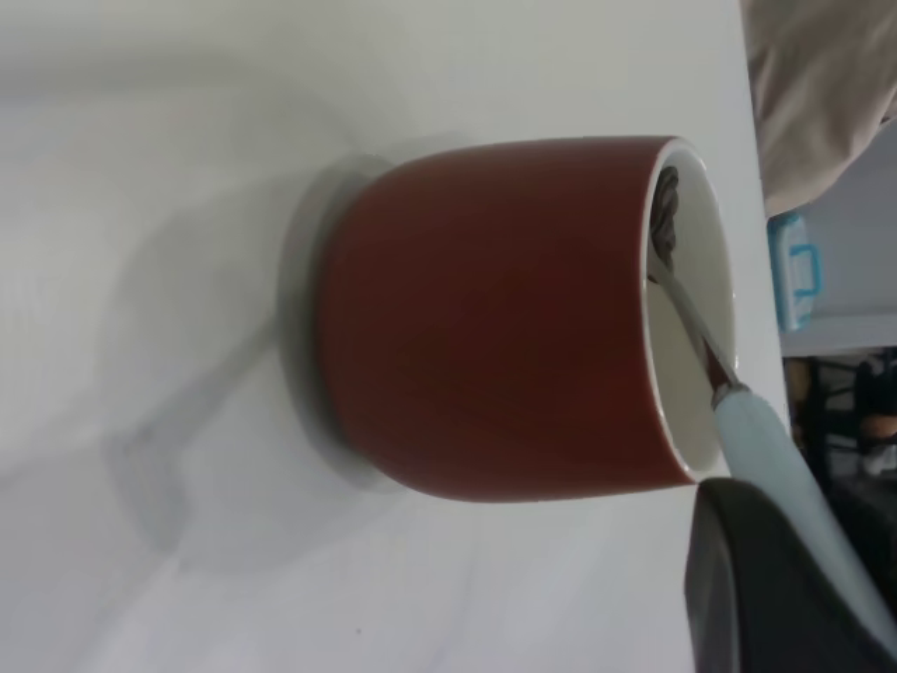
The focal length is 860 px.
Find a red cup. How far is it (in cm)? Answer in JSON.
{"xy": [496, 363], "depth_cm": 18.3}
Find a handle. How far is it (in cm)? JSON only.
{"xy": [808, 248], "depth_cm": 140.3}
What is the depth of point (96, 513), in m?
0.17
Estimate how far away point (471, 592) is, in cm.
28.1
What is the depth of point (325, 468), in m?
0.22
